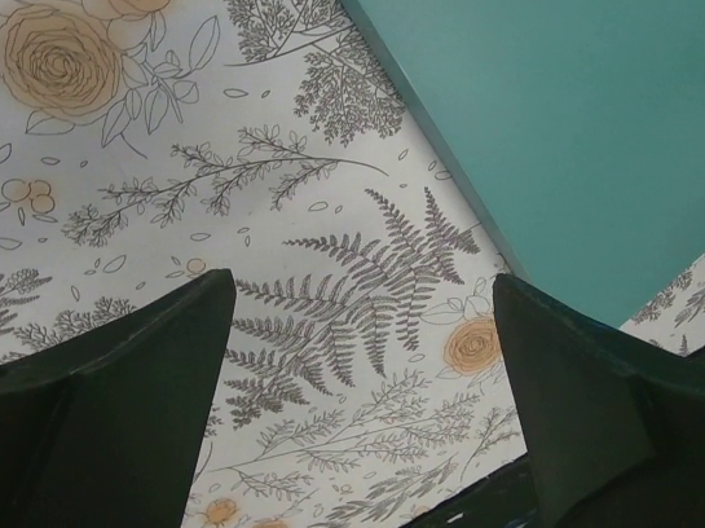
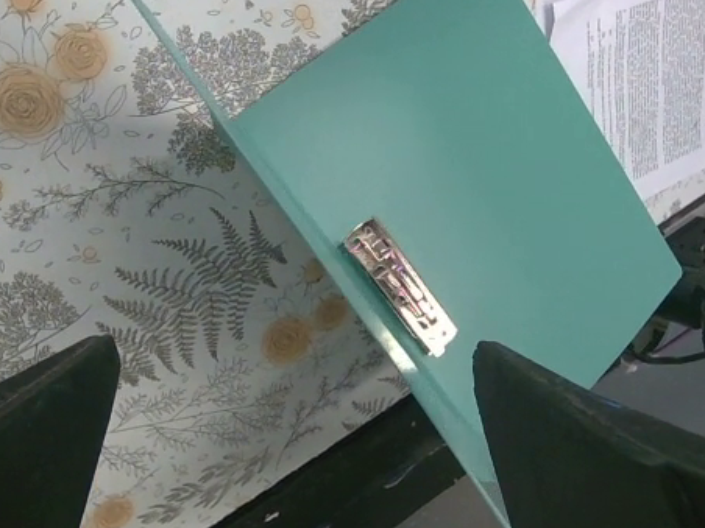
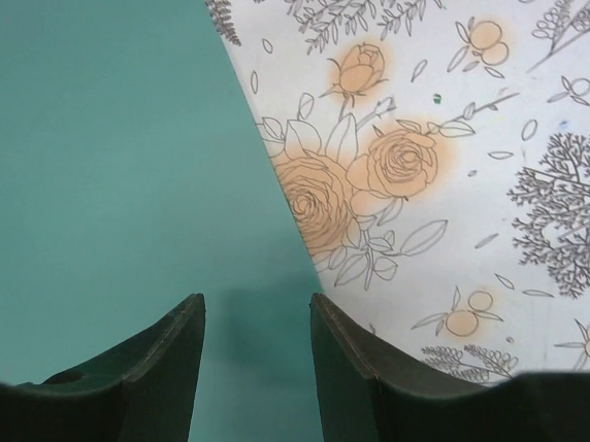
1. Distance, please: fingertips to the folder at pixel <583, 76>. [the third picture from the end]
Approx. 14.6 cm
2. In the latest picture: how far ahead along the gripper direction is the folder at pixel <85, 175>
Approx. 7.2 cm
